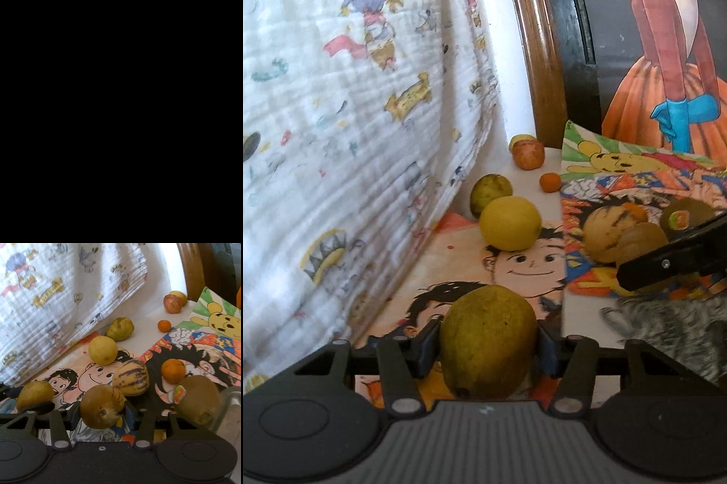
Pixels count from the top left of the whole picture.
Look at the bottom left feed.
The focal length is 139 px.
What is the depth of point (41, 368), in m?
0.283
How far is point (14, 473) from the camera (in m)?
0.032
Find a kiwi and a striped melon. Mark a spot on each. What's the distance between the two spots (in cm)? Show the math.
Kiwi: pixel (196, 400), depth ≈ 11.0 cm
Striped melon: pixel (130, 378), depth ≈ 16.7 cm
Difference across the image ≈ 6.1 cm
Depth difference = 16.7 - 11.0 = 5.7 cm
Total distance = sqrt(difference across the image^2 + depth difference^2) = sqrt(6.1^2 + 5.7^2) = 8.3 cm
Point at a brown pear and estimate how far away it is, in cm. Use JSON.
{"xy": [101, 407], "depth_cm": 11.7}
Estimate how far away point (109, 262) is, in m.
0.245
